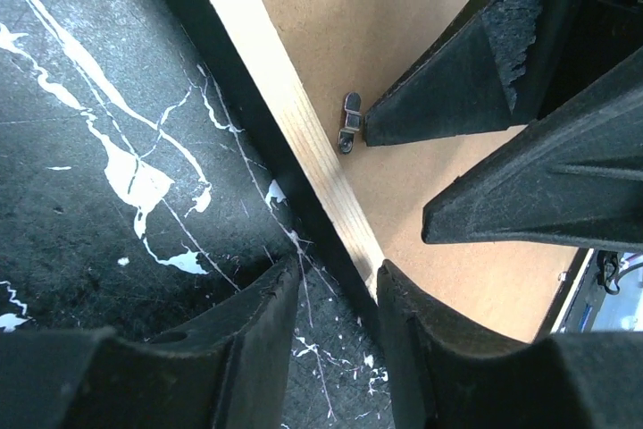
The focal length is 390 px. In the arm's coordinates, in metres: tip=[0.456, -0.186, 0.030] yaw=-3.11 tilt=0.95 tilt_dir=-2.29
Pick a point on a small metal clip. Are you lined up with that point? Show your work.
Small metal clip: pixel (354, 120)
Spot straight below the gripper: (322, 259)
Gap right in the picture ~ 0.011 m
Gap up in the picture ~ 0.054 m
Picture right, in the arm's axes = (cos(yaw), sin(yaw)) = (cos(-3.11), sin(-3.11)) = (-1.000, -0.032)
Picture up, in the arm's axes = (-sin(yaw), cos(yaw)) = (0.032, -1.000)
Move = gap right * picture right + gap up * picture up = 0.011 * (-1.000, -0.032) + 0.054 * (0.032, -1.000) = (-0.009, -0.054) m
Target = tip + move = (0.456, -0.186) + (-0.009, -0.054) = (0.447, -0.240) m
Distance to move = sqrt((-0.009)**2 + (-0.054)**2) = 0.055 m
Lined up (within 0.02 m)? 0.055 >= 0.02, so no
